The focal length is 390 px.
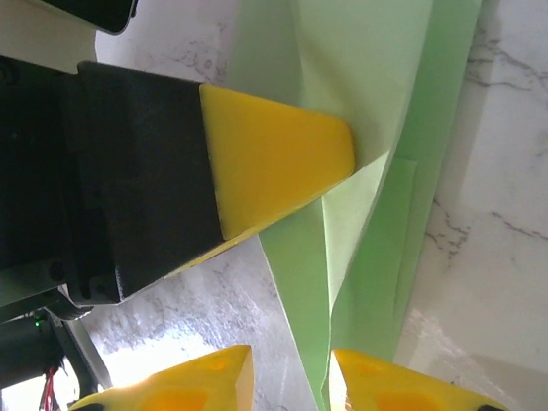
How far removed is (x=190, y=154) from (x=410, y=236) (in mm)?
63

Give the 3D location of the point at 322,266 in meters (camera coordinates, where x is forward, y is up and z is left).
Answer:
(0.132, -0.021, -0.017)

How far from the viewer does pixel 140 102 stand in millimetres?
88

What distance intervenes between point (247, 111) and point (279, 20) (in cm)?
6.8

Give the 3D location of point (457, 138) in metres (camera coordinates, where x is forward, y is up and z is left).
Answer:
(0.096, 0.017, -0.046)

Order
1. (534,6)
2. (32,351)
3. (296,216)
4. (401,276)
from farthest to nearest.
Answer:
(32,351) > (296,216) > (401,276) > (534,6)

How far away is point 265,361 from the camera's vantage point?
15.8 centimetres

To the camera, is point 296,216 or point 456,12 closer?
point 456,12

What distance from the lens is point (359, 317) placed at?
12.1cm

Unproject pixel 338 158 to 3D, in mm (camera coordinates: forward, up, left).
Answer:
(102, 12, -17)

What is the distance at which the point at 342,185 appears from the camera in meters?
0.120

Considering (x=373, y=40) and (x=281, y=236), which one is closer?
(x=373, y=40)

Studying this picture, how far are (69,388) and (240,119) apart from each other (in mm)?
371

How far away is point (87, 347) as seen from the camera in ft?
1.104

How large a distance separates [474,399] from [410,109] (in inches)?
2.84

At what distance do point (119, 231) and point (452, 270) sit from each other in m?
0.082

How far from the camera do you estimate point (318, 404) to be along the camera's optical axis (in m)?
0.137

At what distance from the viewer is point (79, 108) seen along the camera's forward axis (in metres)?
0.093

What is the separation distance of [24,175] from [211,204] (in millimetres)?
48

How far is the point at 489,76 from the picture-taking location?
90 millimetres

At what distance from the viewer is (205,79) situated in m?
0.177

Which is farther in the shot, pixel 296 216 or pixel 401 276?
pixel 296 216

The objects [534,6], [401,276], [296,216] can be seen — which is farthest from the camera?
[296,216]
